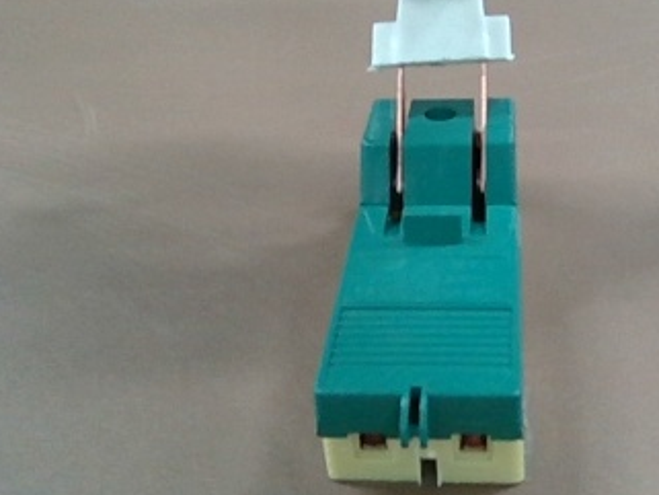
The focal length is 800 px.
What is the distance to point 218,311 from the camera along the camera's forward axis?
0.237 m

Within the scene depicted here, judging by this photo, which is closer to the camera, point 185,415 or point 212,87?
point 185,415

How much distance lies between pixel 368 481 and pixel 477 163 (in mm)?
88

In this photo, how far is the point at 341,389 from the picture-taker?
0.162 m

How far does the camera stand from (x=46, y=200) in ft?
0.992

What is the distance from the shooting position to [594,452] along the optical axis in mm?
174

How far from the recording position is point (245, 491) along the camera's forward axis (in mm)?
180

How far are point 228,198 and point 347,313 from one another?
0.120m

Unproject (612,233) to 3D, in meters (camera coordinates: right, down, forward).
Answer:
(0.090, -0.005, 0.243)

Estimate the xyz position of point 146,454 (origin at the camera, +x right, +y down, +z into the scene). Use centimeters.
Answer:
(-4.3, 4.9, 19.4)

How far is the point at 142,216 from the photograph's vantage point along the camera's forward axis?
285mm

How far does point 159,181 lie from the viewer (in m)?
0.305

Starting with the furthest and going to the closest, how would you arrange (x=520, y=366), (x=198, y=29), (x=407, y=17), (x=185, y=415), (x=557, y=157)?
(x=198, y=29), (x=557, y=157), (x=407, y=17), (x=185, y=415), (x=520, y=366)

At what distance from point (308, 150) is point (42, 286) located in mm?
108

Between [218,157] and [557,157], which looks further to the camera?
[218,157]

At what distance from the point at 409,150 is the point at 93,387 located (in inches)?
4.04

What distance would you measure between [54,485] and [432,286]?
0.321ft

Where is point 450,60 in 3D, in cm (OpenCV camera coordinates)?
(3.2, -4.9, 21.1)

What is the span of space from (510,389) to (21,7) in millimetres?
434

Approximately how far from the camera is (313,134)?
1.062 ft

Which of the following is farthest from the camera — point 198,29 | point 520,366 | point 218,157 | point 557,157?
point 198,29

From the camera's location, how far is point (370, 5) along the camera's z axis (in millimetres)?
444

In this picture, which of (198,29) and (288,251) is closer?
(288,251)
